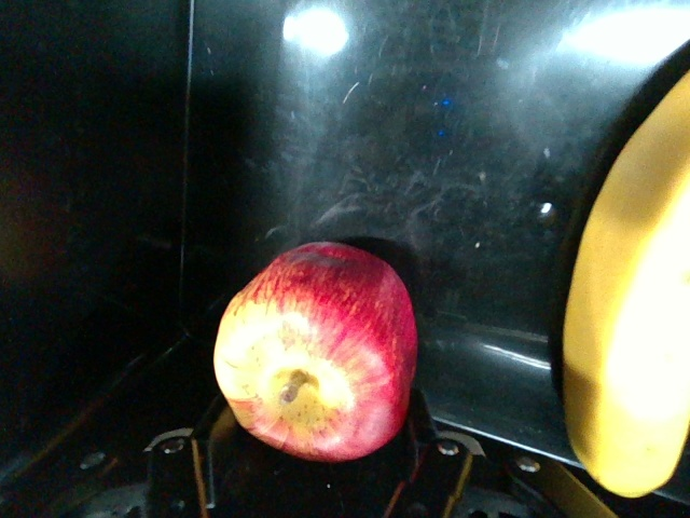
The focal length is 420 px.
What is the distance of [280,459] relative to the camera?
17.3 centimetres

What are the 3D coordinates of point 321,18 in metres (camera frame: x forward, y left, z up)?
(0.149, 0.010, 0.088)

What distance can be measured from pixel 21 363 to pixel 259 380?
79mm

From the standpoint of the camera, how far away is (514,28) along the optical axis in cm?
13.6

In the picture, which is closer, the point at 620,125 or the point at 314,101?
the point at 620,125

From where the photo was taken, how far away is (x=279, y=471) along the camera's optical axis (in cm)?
17.0

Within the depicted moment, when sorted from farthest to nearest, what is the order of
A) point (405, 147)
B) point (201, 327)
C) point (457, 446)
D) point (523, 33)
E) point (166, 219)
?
point (201, 327) > point (166, 219) > point (405, 147) > point (523, 33) > point (457, 446)

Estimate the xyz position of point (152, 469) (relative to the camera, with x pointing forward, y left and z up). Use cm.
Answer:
(10.3, 4.9, -5.1)

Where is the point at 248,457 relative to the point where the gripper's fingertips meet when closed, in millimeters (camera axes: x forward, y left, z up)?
(7, 31, -17)

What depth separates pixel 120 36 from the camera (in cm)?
13.5

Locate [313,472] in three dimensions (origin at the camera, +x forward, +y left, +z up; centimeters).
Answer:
(17.1, 1.5, -8.6)

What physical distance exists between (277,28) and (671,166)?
135mm

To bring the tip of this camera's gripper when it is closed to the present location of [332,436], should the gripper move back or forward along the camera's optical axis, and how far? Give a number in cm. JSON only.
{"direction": "back", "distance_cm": 3.5}

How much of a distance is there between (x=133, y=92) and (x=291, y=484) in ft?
0.52

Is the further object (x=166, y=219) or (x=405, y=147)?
(x=166, y=219)

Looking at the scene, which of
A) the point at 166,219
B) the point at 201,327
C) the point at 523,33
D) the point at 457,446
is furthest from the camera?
the point at 201,327

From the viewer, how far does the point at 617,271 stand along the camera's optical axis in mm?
125

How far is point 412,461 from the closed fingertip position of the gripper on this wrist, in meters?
0.04

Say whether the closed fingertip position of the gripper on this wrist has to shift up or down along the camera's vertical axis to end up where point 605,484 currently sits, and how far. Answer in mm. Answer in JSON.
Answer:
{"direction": "down", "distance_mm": 22}

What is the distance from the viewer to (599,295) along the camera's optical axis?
0.13 meters

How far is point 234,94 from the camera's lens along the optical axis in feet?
0.55

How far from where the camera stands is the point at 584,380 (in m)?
0.14

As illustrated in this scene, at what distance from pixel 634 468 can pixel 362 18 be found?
185 mm

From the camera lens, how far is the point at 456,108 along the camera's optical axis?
149mm

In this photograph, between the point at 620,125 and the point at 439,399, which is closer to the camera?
the point at 620,125

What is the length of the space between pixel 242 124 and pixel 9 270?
95 mm

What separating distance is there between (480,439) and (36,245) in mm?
197
